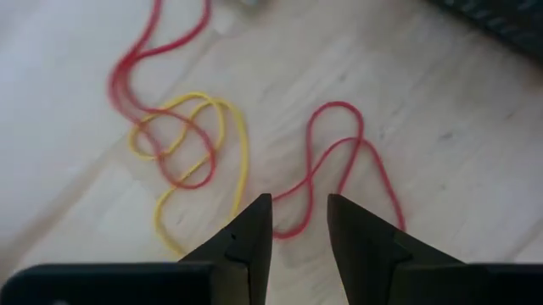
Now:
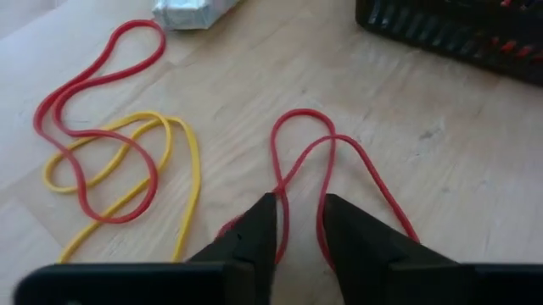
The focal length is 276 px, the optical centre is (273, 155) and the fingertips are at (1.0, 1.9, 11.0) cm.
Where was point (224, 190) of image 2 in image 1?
[267, 168]
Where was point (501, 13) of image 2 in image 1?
out of view
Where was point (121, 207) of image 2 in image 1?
[190, 175]
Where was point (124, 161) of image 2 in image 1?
[187, 136]
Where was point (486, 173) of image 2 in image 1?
[489, 173]
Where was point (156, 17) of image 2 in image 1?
out of view
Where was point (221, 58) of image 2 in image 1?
[267, 30]
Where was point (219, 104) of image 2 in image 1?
[263, 85]
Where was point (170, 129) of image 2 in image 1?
[220, 111]
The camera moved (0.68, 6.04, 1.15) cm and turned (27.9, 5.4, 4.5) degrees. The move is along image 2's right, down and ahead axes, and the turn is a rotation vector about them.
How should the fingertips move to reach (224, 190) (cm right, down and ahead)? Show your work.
Same point in image 1: (267, 168)
Lens distortion: small
Corrected for the turn = (267, 168) rotated by (-27.9, -5.4, -4.5) degrees = (244, 321)
Parallax in y = 321 − 190 = 131 px
Pixels from centre = 321 − 155 = 166 px
Depth = (focal length × move down − pixels from centre × move ahead) / parallax = (276 × 6.04 − 166 × 1.15) / 131 = (1667.04 − 190.9) / 131 = 1476.14 / 131 = 11.3 cm
Right of the camera = (x − centre x) × depth / focal length = (224 − 273) × 11.3 / 276 = -2.0 cm
Down from the camera = (y − centre y) × depth / focal length = (190 − 155) × 11.3 / 276 = 1.4 cm
Offset = (right, down, depth) − fingertips = (-2.0, 1.4, 11.3) − (1.0, 1.9, 11.0) = (-3.0, -0.5, 0.3) cm
Between the fingers? maybe
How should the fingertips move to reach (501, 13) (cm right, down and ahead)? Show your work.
Same point in image 1: out of view, so can't triangulate
Depth by eye ≈ 11.4 cm
Right of the camera ≈ 9.6 cm
Down from the camera ≈ -5.9 cm
Offset = (right, down, depth) − fingertips = (9.6, -5.9, 11.4) − (1.0, 1.9, 11.0) = (8.6, -7.8, 0.4) cm
Between the fingers? no
